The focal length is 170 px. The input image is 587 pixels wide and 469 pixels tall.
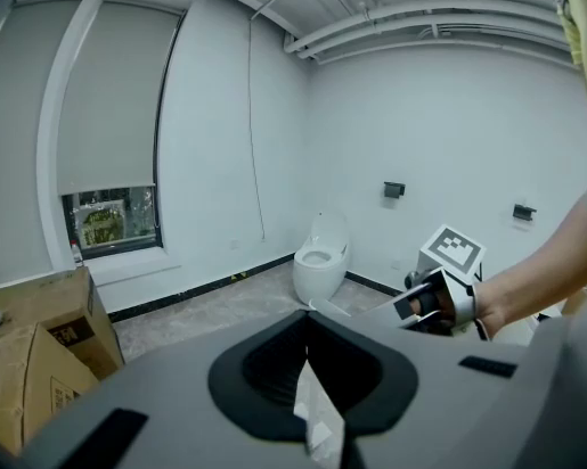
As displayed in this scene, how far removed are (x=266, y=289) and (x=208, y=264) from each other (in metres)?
0.58

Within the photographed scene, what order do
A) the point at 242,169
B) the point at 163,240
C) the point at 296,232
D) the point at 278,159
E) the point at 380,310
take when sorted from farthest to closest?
the point at 296,232 → the point at 278,159 → the point at 242,169 → the point at 163,240 → the point at 380,310

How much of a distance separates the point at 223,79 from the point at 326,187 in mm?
1443

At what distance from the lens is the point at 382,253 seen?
5.203 ft

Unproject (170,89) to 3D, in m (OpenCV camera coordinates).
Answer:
(-0.890, -1.020, 0.843)

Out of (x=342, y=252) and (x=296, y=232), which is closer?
(x=342, y=252)

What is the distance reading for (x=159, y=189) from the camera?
1.04m

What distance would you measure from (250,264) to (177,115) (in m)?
1.48

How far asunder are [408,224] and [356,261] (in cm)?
66.8

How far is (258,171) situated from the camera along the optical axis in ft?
5.14

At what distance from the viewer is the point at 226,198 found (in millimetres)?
1418

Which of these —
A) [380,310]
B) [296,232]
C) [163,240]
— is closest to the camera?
[380,310]

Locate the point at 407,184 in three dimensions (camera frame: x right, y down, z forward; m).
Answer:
(1.004, -0.434, 1.309)

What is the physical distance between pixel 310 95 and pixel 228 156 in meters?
1.31

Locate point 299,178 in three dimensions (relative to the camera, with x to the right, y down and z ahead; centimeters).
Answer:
(6.5, -66.9, 197.0)

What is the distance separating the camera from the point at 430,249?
162 millimetres

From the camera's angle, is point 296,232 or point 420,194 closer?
point 420,194

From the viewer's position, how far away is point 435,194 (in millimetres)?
1167

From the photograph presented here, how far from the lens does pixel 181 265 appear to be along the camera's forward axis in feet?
4.17

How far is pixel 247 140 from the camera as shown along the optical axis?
4.601 feet

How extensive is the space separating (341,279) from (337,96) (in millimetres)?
1909

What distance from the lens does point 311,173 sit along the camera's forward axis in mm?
1933

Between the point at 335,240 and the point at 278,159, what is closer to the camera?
the point at 335,240
